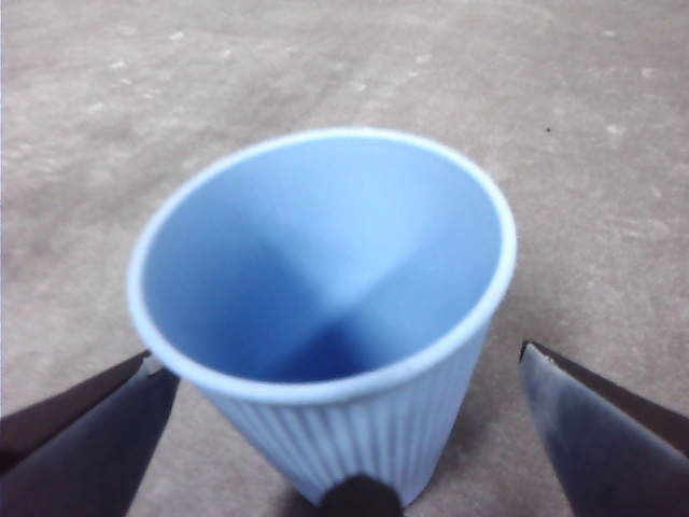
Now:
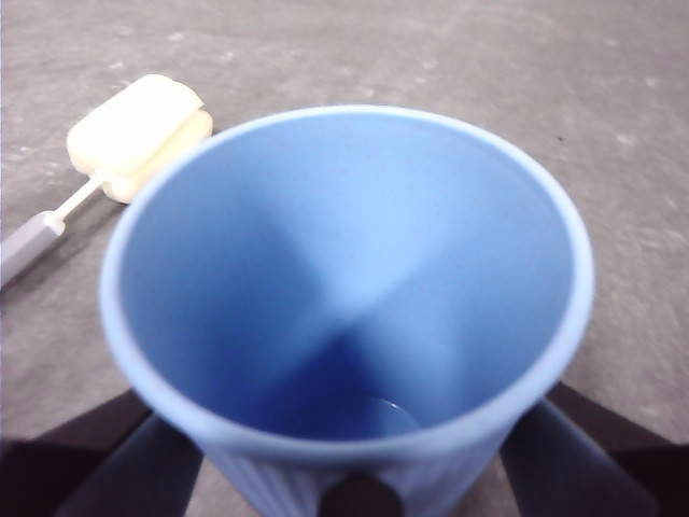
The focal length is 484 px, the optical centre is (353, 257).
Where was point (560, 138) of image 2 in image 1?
[548, 129]
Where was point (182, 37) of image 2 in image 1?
[182, 36]
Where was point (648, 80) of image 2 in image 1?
[643, 70]
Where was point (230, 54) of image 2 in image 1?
[228, 51]
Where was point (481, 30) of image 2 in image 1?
[477, 23]
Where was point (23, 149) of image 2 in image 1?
[23, 146]
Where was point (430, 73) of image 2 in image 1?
[422, 67]
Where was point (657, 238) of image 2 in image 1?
[638, 228]
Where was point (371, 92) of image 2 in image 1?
[363, 86]
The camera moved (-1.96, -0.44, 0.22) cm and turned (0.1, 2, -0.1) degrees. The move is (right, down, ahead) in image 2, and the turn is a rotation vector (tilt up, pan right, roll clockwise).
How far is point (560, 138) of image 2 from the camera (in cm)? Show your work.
Match in image 1: (548, 129)
Lens distortion: small
With the camera's turn undone = (548, 129) rotated by (-0.1, -2, 0.1) degrees = (529, 132)
Parallax in x = 529 - 560 = -31 px
Pixels from centre = 529 - 353 = 176 px
Depth = (focal length * move right - pixels from centre * move ahead) / parallax = (484 * (-1.96) - 176 * 0.22) / (-31) = (-948.64 - 38.72) / (-31) = -987.36 / (-31) = 31.9 cm
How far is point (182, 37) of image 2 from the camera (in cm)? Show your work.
Match in image 1: (182, 36)
Lens distortion: small
With the camera's turn undone = (182, 36) rotated by (-0.1, -2, 0.1) degrees = (163, 34)
Parallax in x = 163 - 182 = -19 px
Pixels from centre = 163 - 353 = -190 px
Depth = (focal length * move right - pixels from centre * move ahead) / parallax = (484 * (-1.96) - (-190) * 0.22) / (-19) = (-948.64 - (-41.8)) / (-19) = -906.84 / (-19) = 47.7 cm
